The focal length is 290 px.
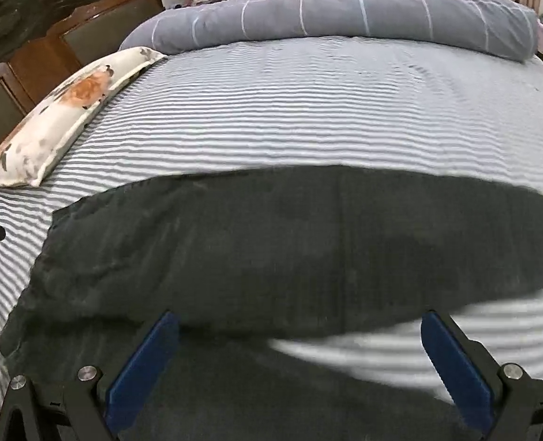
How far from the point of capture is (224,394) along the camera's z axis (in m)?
0.23

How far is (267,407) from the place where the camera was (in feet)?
0.71

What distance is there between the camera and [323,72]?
576mm

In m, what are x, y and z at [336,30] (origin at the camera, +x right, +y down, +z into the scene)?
(0.186, -0.583, 0.734)

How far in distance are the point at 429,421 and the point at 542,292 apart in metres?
0.20

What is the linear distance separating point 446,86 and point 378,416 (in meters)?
0.61

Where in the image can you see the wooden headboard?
(23,51)

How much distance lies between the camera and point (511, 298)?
219 mm

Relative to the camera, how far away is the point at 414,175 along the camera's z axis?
34.4 centimetres

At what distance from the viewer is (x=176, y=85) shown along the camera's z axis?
0.67m

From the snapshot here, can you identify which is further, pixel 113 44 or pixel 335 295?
pixel 113 44

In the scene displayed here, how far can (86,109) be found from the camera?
607mm

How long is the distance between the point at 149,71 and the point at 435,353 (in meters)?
1.04

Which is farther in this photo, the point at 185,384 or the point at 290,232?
the point at 290,232

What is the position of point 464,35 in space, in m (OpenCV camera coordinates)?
(0.574, -0.582, 0.606)

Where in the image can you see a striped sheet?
[349,119]

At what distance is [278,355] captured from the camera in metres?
0.24

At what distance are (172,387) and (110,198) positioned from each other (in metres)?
0.31

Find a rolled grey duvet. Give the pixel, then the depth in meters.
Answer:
(349, 20), 0.703 meters

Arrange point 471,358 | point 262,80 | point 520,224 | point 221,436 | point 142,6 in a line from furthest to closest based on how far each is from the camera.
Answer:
point 142,6
point 262,80
point 520,224
point 221,436
point 471,358
